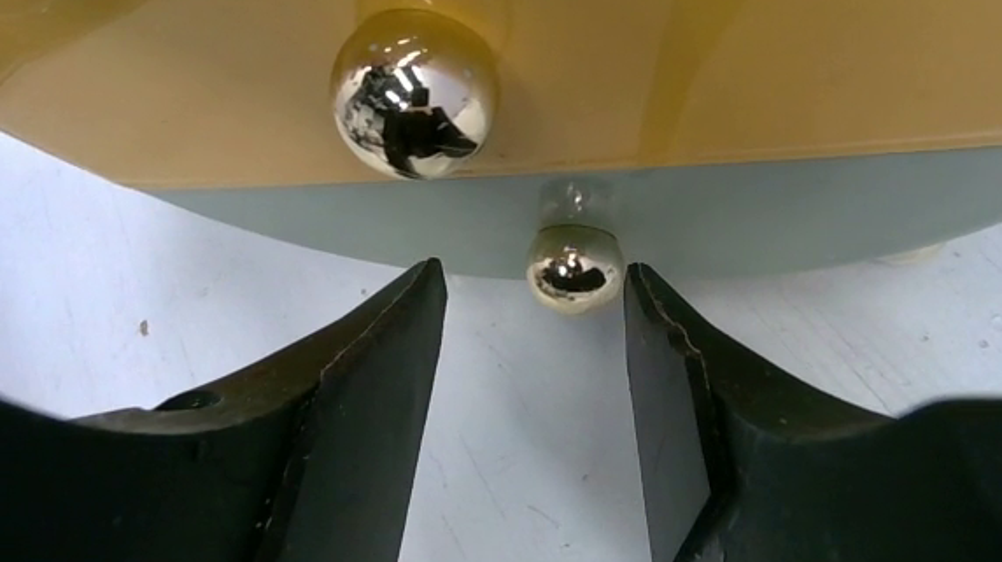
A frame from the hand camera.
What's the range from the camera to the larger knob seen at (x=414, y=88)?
Roughly 8.5 centimetres from the viewpoint.

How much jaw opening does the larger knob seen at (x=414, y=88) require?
That'd be about 2.1 centimetres.

